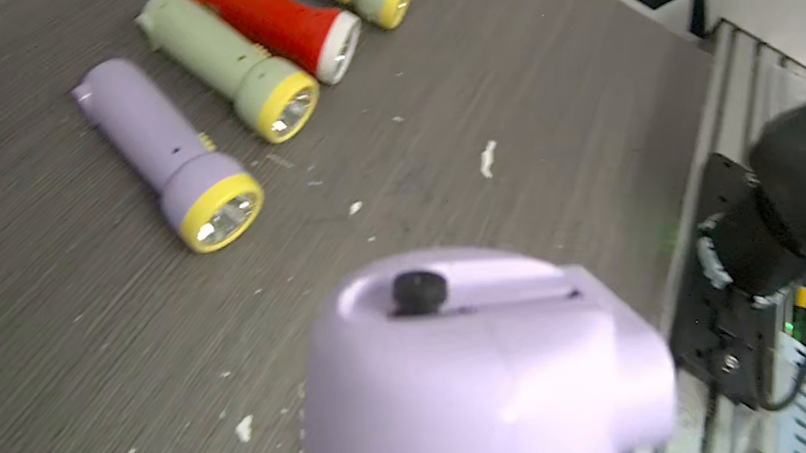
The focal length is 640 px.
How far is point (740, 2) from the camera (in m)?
0.701
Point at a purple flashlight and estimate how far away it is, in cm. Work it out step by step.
Position in the image: (203, 184)
Opposite edges: (86, 77), (241, 232)
Apparent span = √((241 - 86)² + (232 - 77)²) = 219 px
Physical span ≈ 12.0 cm
Depth = focal length · physical span / apparent span = 640 · 12.0 / 219 = 35.1 cm
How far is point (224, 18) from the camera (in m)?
0.438
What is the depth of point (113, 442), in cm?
29.2
